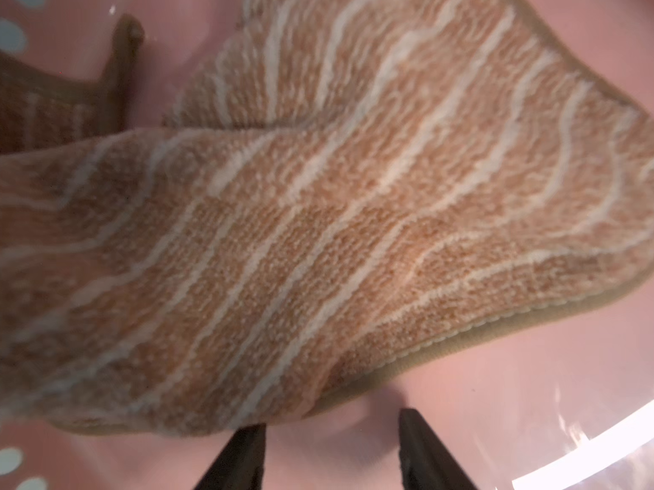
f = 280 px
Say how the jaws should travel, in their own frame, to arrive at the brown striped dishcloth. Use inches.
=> The brown striped dishcloth is 0.5 inches to the right, 2.7 inches up and 0.2 inches forward.
